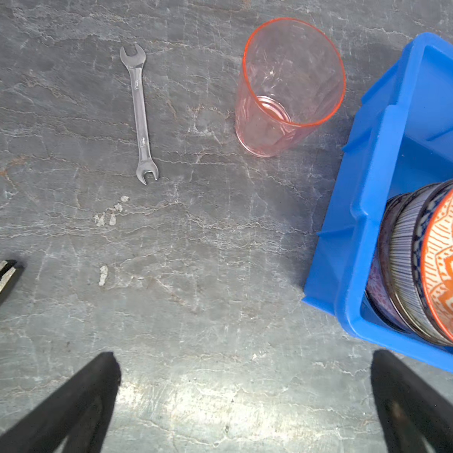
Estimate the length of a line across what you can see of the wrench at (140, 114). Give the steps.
Physical span ≈ 11.6 cm
Edges: (132, 55), (149, 172)
Apparent span = √((149 − 132)² + (172 − 55)²) = 118 px
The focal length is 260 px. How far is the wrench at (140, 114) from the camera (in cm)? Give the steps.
Distance = focal length × physical span / apparent span = 260 × 11.6 / 118 = 25.6 cm
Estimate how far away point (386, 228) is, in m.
0.20
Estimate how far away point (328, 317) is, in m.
0.27
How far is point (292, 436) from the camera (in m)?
0.25
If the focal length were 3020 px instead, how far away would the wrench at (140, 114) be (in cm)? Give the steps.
Distance = focal length × physical span / apparent span = 3020 × 11.6 / 118 = 296.9 cm
